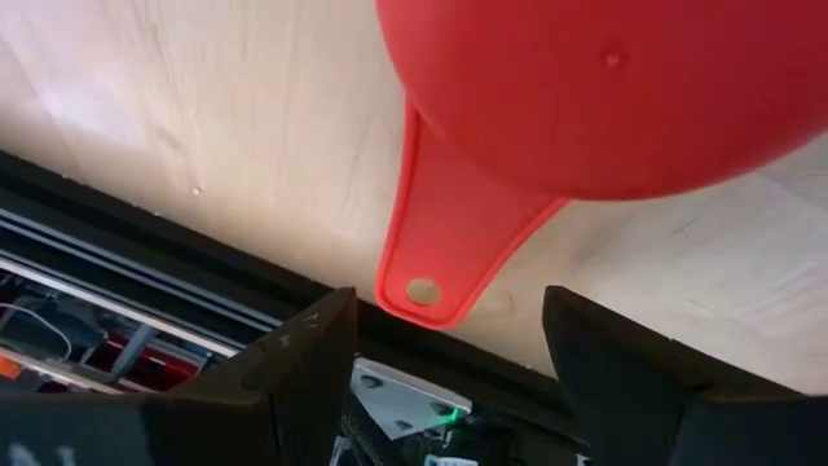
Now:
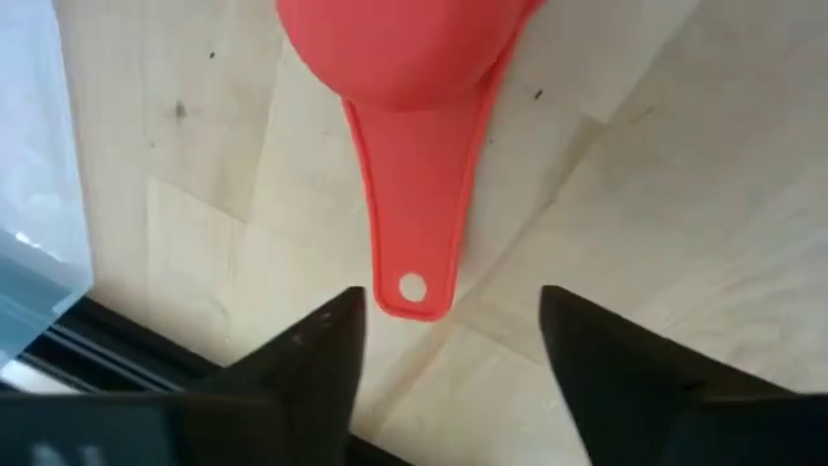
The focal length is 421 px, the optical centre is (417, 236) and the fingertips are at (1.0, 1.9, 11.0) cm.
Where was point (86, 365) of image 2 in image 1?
[9, 235]
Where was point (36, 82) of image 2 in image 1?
out of view
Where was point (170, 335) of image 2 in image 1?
[108, 188]
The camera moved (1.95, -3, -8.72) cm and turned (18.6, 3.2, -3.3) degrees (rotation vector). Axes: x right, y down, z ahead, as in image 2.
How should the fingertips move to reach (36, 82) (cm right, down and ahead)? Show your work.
Same point in image 1: out of view, so can't triangulate
Depth by eye ~ 16.4 cm
Right of the camera ~ -15.0 cm
Down from the camera ~ -6.1 cm
Offset = (right, down, depth) - fingertips = (-15.0, -6.1, 16.4) - (1.0, 1.9, 11.0) = (-16.0, -8.0, 5.4) cm
Between the fingers? no
